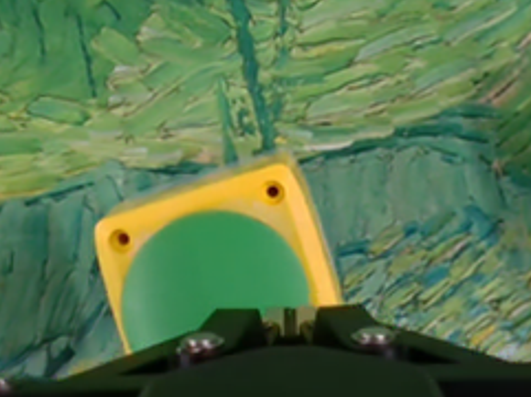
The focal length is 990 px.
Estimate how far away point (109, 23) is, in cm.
40.0
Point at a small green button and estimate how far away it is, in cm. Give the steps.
Location: (214, 263)
Edge pixels: (124, 293), (290, 248)
Size in the image = √((290 − 124)² + (293 − 248)²) = 172 px
Actual size ≈ 5.4 cm
Distance = focal length × actual size ÷ size in the image = 990 × 5.4 ÷ 172 = 31.1 cm
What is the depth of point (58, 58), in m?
0.401
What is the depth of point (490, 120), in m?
0.401
